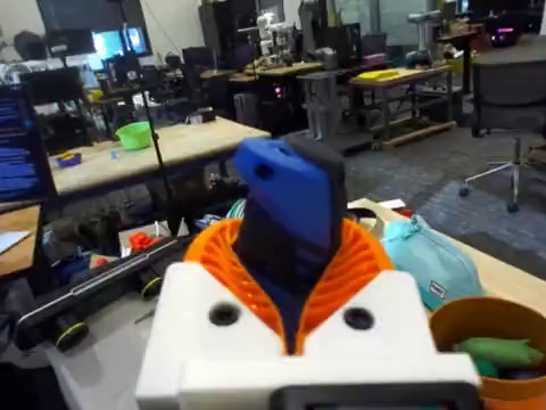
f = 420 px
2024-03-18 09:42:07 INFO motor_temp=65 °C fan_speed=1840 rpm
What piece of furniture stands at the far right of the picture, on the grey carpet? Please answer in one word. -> Chair
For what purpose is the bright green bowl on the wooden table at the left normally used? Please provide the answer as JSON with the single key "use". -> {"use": "holding food or small items"}
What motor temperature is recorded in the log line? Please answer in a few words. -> 65 °C
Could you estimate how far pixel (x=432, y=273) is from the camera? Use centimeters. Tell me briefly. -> Approximately 58 centimeters.
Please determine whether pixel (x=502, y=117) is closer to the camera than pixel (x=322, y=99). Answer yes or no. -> Yes
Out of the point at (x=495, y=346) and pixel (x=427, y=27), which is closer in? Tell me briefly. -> The point at (x=495, y=346), by the look of it.
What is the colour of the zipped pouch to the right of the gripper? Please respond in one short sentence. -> The pouch is light blue.
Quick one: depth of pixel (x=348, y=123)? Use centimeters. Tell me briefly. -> 380 centimeters.
